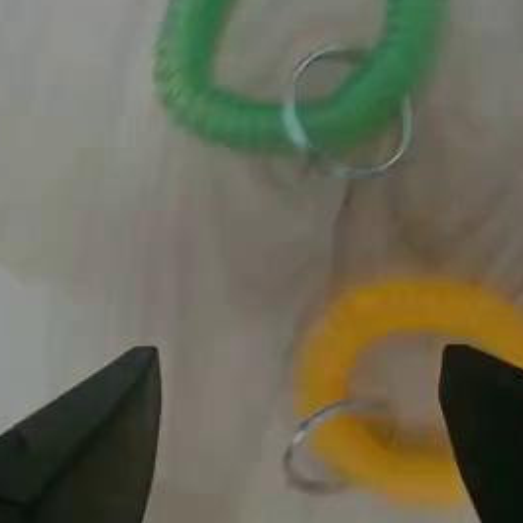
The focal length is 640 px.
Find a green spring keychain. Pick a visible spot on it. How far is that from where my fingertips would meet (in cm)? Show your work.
Where the fingertips would meet: at (293, 367), depth ≈ 11.0 cm
Green spring keychain: at (240, 122), depth ≈ 12.2 cm
Forward = object depth − fingertip depth = 12.2 − 11.0 = 1.2 cm
Right of the fingertips ≈ -0.9 cm
Down from the fingertips ≈ -4.5 cm
Total distance = √(forward² + right² + down²) = √(1.2² + (-0.9)² + (-4.5)²) = 4.7 cm
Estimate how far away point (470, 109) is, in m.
0.12
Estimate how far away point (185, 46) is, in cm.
12.1
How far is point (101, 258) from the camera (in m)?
0.13
